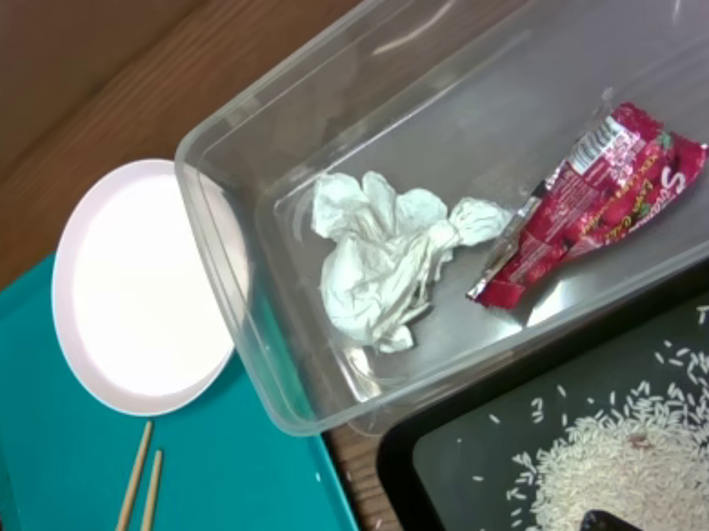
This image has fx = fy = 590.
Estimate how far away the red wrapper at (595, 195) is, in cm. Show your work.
Real size ≈ 13.0 cm
Edge pixels: (475, 301), (668, 132)
Size in the image = √((668 − 475)² + (301 − 132)²) = 257 px
Depth = focal length × real size / size in the image = 590 × 13.0 / 257 = 29.8 cm
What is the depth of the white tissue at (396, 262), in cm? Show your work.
Real size ≈ 10.2 cm
Edge pixels: (375, 346), (415, 189)
Size in the image = √((415 − 375)² + (346 − 189)²) = 162 px
Depth = focal length × real size / size in the image = 590 × 10.2 / 162 = 37.1 cm
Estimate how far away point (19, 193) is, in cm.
55.3
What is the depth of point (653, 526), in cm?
29.6
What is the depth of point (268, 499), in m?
0.40
